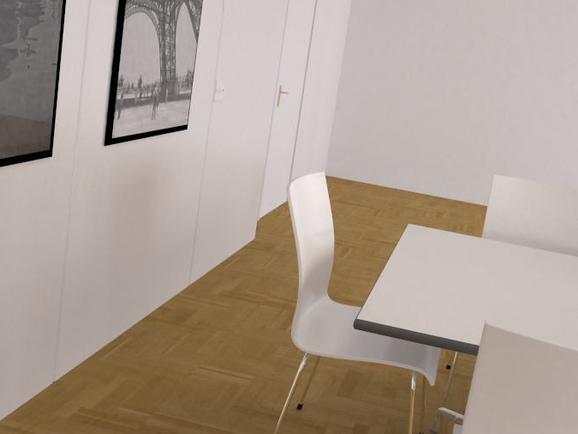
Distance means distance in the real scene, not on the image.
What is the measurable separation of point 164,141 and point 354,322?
5.89 ft

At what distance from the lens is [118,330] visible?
3.39m

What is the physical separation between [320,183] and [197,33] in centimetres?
122

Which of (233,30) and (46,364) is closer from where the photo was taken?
(46,364)

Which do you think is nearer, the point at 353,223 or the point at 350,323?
the point at 350,323

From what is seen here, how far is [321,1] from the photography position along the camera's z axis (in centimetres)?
643

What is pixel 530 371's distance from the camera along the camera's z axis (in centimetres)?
141

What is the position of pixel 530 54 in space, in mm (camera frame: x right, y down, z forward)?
(2382, -1601, 7283)

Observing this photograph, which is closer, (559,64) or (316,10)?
(316,10)

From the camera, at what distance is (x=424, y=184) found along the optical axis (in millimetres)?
7805

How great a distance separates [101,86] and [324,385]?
149 cm

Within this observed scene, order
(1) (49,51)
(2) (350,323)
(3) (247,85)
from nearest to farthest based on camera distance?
(1) (49,51) < (2) (350,323) < (3) (247,85)

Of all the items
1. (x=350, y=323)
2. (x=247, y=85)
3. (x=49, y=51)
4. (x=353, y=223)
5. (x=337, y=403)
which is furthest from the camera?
(x=353, y=223)

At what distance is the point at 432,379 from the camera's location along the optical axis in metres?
2.28

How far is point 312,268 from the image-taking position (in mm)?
2567

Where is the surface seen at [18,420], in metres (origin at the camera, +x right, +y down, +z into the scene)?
(-0.90, 0.68, 2.64)

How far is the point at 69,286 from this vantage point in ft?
9.48

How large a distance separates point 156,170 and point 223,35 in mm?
885

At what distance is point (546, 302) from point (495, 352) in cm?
93

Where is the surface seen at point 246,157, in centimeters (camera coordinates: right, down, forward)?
(-26, -37, 468)

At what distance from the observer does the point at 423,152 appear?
25.4ft

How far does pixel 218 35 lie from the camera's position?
12.5 ft

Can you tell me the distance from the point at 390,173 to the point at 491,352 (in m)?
6.52
